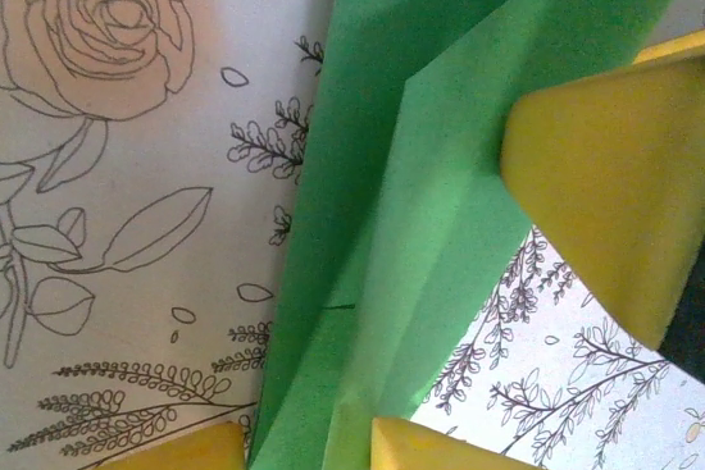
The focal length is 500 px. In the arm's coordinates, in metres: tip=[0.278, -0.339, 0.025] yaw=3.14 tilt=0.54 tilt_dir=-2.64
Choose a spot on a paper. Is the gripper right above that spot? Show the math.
Paper: at (398, 210)
Going straight down, the gripper lands at: (293, 429)
Error right in the picture ≈ 0.020 m
Error up in the picture ≈ 0.043 m
Picture right, in the arm's axes = (cos(yaw), sin(yaw)) = (cos(3.14), sin(3.14)) = (-1.000, 0.002)
Picture up, in the arm's axes = (-sin(yaw), cos(yaw)) = (-0.002, -1.000)
Move = error right × picture right + error up × picture up = 0.020 × (-1.000, 0.002) + 0.043 × (-0.002, -1.000) = (-0.020, -0.043) m
Target = tip + move = (0.278, -0.339) + (-0.020, -0.043) = (0.258, -0.382) m
Distance to move = √((-0.020)² + (-0.043)²) = 0.047 m
Lined up (within 0.02 m)? 0.047 ≥ 0.02, so no
